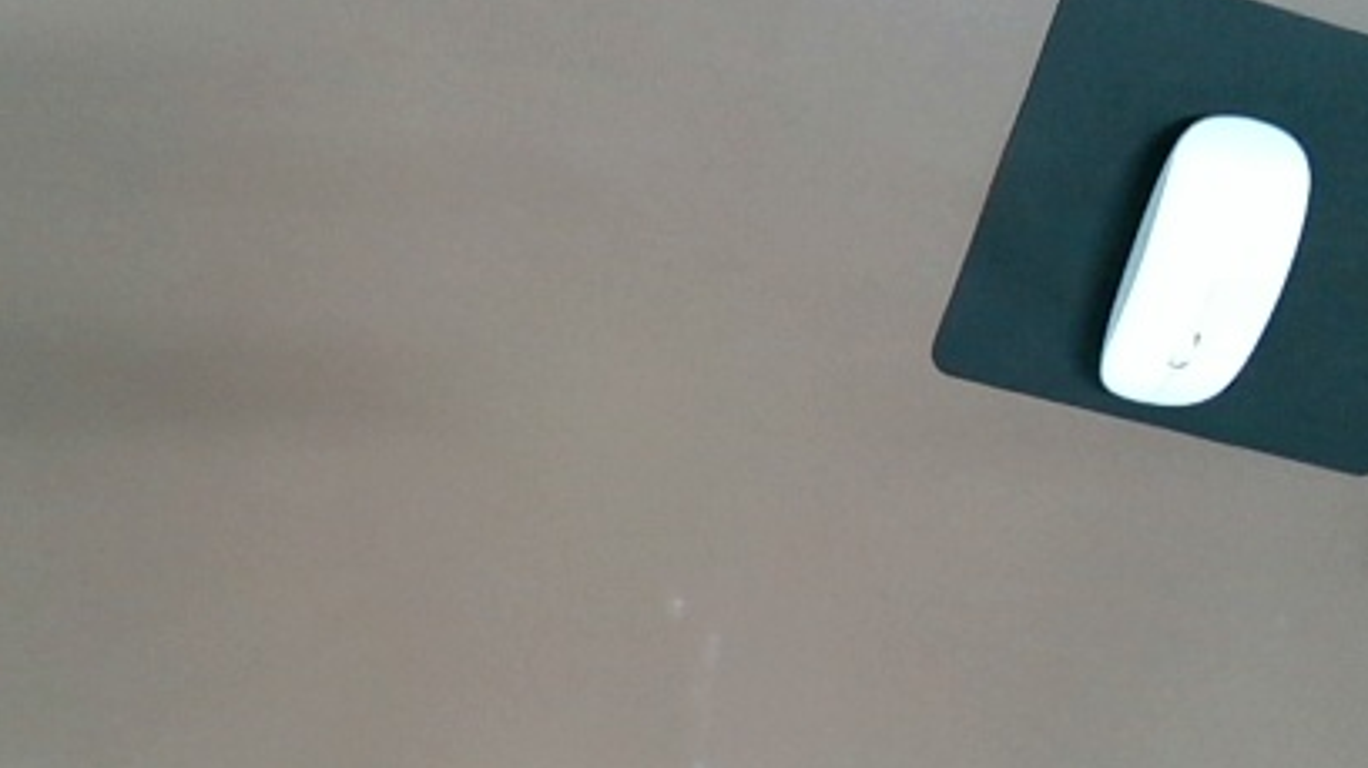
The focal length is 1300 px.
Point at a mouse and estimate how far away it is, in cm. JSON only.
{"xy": [1215, 239], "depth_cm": 46.6}
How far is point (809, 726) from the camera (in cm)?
57.2
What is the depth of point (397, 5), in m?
0.446
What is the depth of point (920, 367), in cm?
51.0
